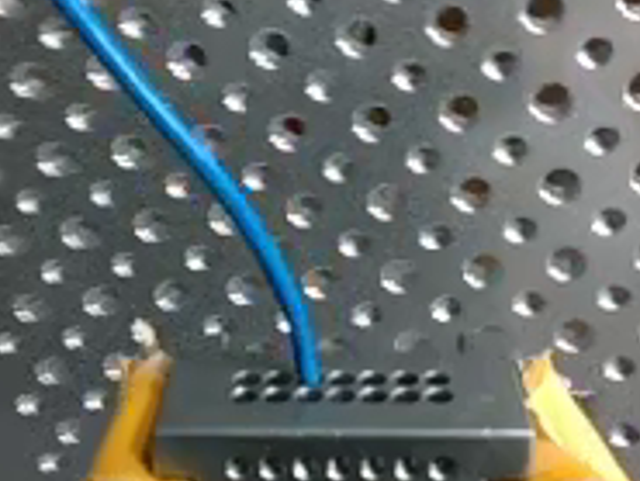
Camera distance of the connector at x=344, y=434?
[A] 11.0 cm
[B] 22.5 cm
A
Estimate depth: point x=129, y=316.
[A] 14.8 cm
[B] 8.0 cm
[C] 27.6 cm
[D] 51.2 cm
C
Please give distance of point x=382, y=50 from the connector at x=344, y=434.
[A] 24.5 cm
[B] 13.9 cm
B
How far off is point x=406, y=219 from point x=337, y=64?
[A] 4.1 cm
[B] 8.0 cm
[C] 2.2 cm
A
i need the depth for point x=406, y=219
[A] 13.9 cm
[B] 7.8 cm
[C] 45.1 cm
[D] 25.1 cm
D
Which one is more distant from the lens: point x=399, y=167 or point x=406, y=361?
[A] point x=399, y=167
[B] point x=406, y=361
A
